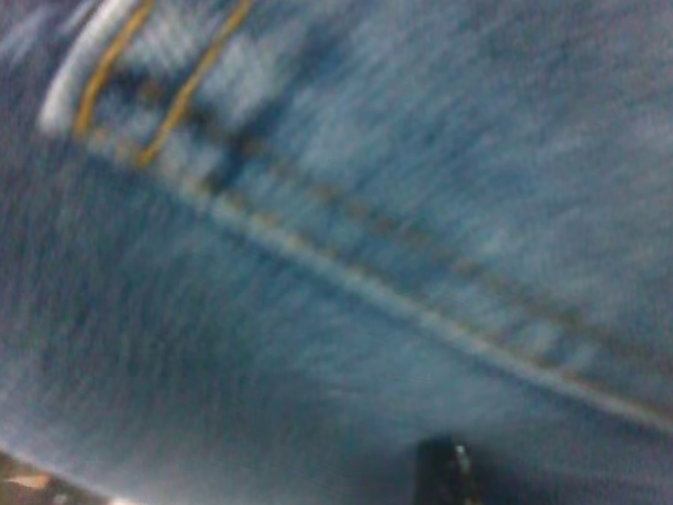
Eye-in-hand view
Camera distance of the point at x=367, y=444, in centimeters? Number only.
12.4
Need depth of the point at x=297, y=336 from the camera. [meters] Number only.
0.120
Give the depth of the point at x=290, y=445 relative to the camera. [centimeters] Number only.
12.5
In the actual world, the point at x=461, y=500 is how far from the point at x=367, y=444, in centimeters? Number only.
2.6
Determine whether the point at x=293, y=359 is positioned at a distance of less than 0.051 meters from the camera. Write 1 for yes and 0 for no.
0
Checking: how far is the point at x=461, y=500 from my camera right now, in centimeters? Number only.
10.1
